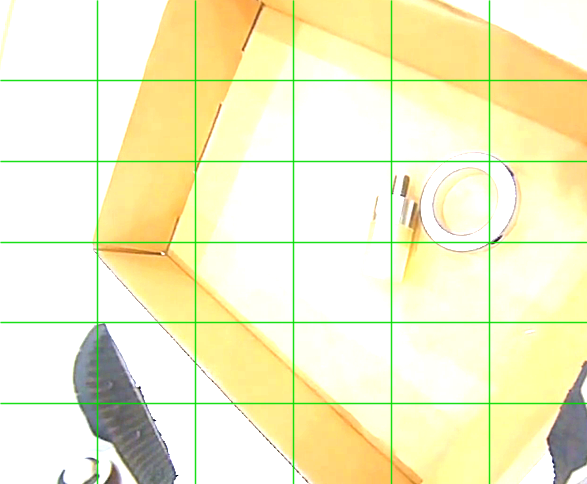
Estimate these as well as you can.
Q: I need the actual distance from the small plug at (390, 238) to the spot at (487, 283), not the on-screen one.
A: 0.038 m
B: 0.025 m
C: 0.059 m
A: C: 0.059 m
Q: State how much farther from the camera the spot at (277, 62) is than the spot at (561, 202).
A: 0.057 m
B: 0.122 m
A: B: 0.122 m
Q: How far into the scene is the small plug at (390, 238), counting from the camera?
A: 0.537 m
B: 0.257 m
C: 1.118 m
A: B: 0.257 m
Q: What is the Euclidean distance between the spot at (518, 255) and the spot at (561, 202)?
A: 0.032 m
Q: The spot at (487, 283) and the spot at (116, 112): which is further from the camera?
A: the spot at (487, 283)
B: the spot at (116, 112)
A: B: the spot at (116, 112)
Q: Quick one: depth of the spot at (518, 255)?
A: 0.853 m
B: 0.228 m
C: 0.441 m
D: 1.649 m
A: B: 0.228 m
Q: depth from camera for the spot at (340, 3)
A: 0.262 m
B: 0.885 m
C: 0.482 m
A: A: 0.262 m
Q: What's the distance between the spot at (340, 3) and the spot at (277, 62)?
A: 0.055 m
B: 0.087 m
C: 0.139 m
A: B: 0.087 m
